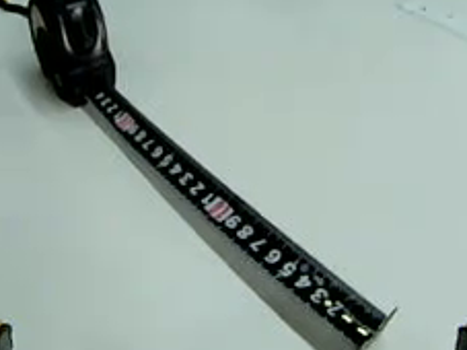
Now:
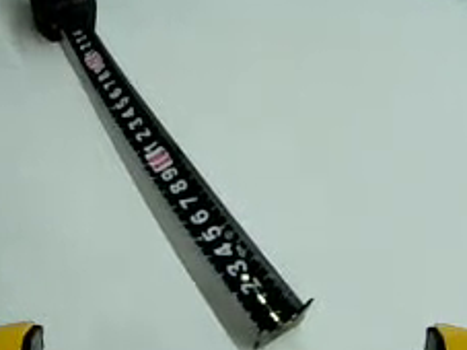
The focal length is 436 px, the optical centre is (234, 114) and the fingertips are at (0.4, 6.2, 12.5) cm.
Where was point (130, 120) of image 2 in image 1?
[180, 176]
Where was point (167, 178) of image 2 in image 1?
[232, 225]
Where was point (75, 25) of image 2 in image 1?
[96, 88]
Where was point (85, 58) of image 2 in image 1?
[115, 120]
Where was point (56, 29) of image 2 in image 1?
[79, 94]
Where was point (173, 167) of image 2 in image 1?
[236, 215]
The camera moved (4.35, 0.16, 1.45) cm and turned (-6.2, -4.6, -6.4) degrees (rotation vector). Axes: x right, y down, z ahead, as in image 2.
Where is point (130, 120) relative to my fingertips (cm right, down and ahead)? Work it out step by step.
In image 1: (180, 176)
Lens distortion: small
With the camera's turn undone = (180, 176) rotated by (6.2, 4.6, 6.4) degrees = (212, 124)
Disparity in x = 212 − 130 = 82 px
Pixels from centre = 212 − 234 = -22 px
Depth = (focal length × move right − pixels from centre × move ahead) / disparity = (436 × 4.35 − (-22) × 1.45) / 82 = (1896.6 − (-31.9)) / 82 = 1928.5 / 82 = 23.5 cm
Right of the camera = (x − centre x) × depth / focal length = (130 − 234) × 23.5 / 436 = -5.6 cm
Down from the camera = (y − centre y) × depth / focal length = (120 − 114) × 23.5 / 436 = 0.3 cm
From the fingertips = (right, down, depth) − fingertips = (-5.6, 0.3, 23.5) − (0.4, 6.2, 12.5) = (-6.0, -5.9, 11.0) cm
Would the fingertips close on that exact spot? no
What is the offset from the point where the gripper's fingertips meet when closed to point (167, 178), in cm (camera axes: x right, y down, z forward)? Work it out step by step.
In image 1: (232, 225)
Lens distortion: small
With the camera's turn undone = (232, 225) rotated by (6.2, 4.6, 6.4) degrees = (257, 177)
Disparity in x = 257 − 167 = 90 px
Pixels from centre = 257 − 234 = 23 px
Depth = (focal length × move right − pixels from centre × move ahead) / disparity = (436 × 4.35 − 23 × 1.45) / 90 = (1896.6 − 33.35) / 90 = 1863.25 / 90 = 20.7 cm
Right of the camera = (x − centre x) × depth / focal length = (167 − 234) × 20.7 / 436 = -3.2 cm
Down from the camera = (y − centre y) × depth / focal length = (178 − 114) × 20.7 / 436 = 3.0 cm
From the fingertips = (right, down, depth) − fingertips = (-3.2, 3.0, 20.7) − (0.4, 6.2, 12.5) = (-3.6, -3.2, 8.2) cm
Would the fingertips close on that exact spot? no
